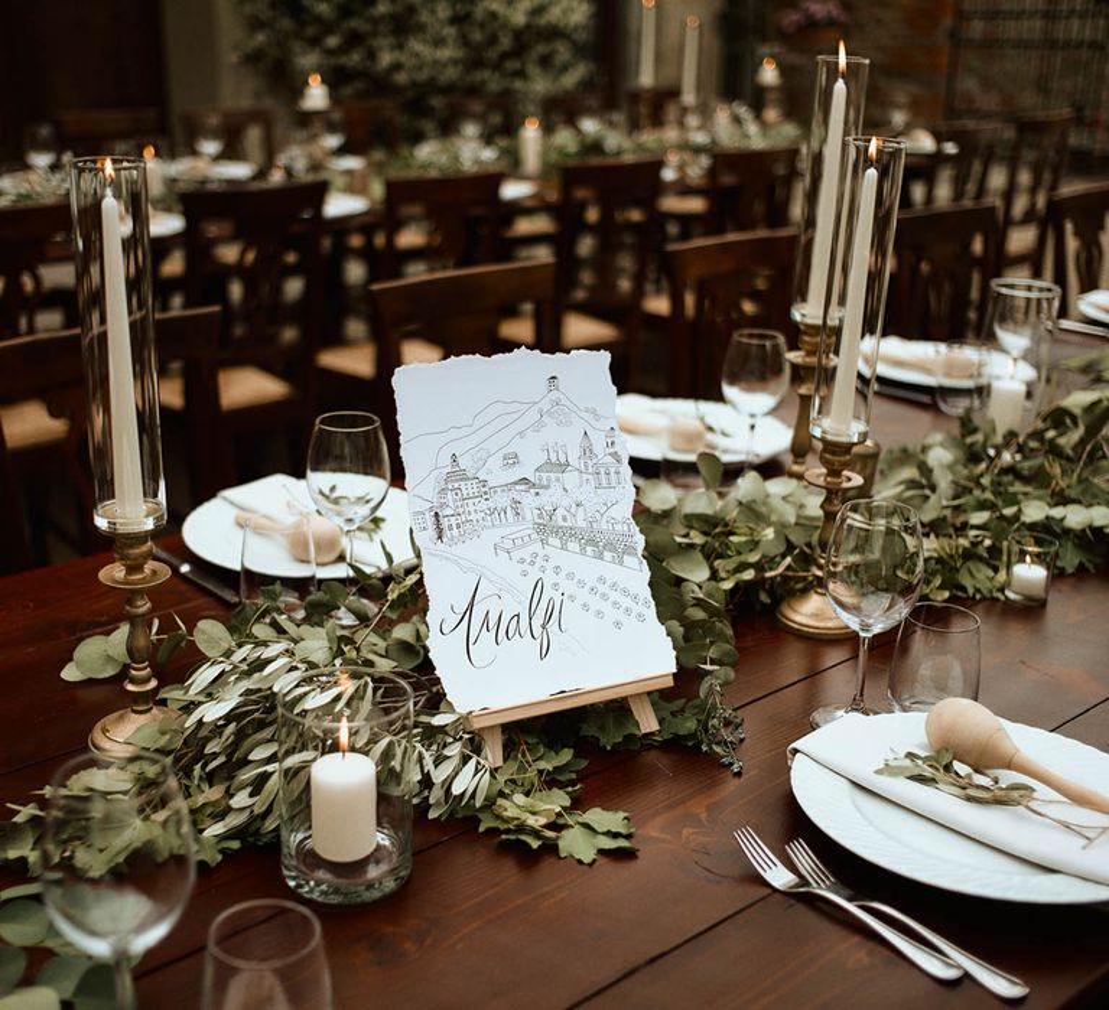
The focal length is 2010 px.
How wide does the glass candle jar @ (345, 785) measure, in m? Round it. 0.1 meters.
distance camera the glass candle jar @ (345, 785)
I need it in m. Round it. 1.4 meters.
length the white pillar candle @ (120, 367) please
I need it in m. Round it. 0.3 meters.
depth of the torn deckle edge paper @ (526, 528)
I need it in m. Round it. 1.6 meters.
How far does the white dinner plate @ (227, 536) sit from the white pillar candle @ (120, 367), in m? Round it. 0.5 meters.
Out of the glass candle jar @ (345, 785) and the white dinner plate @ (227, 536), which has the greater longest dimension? The white dinner plate.
